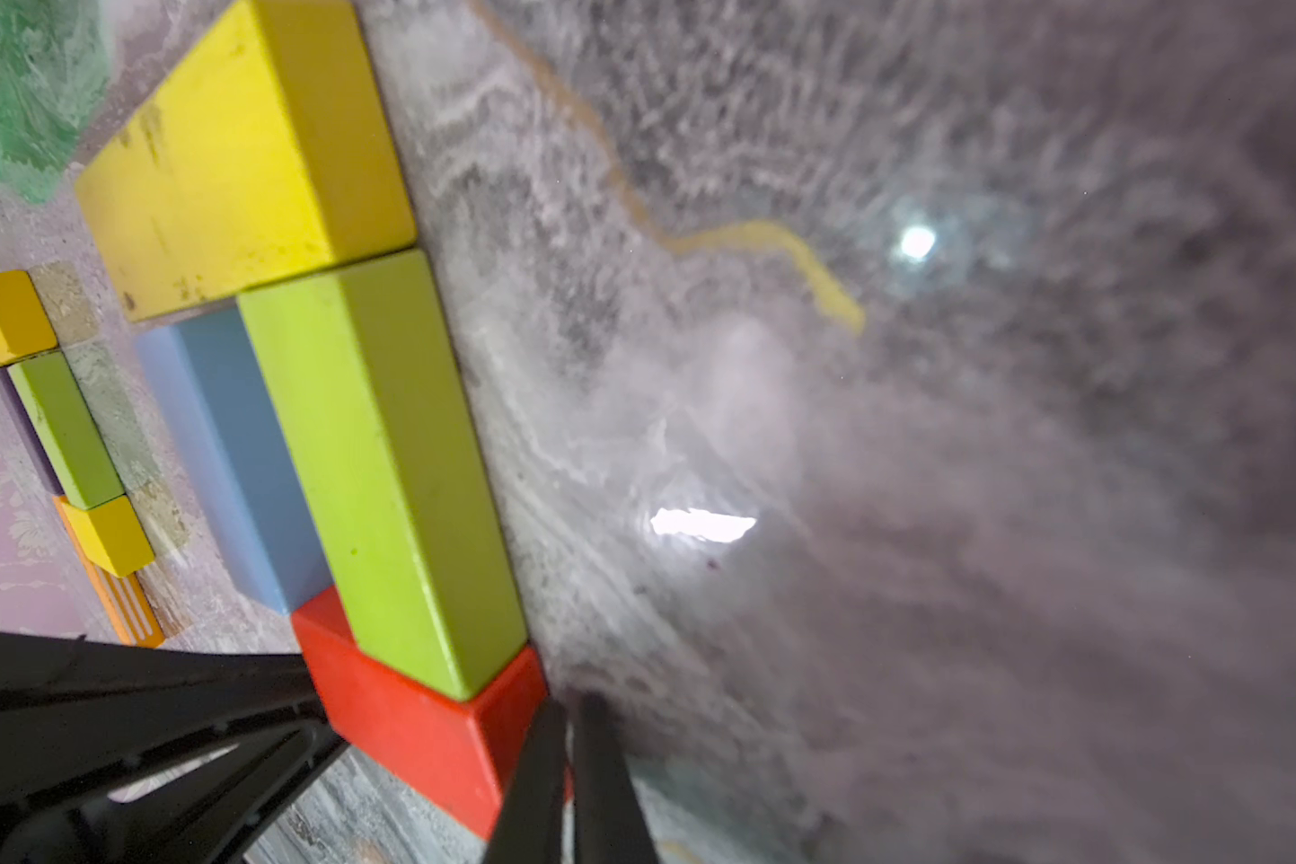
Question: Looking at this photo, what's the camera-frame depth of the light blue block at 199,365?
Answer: 0.117 m

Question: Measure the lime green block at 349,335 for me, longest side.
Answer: 0.060 m

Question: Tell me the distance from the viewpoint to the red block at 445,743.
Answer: 0.097 m

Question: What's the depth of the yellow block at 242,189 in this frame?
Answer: 0.080 m

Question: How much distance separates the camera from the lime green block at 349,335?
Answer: 0.075 m

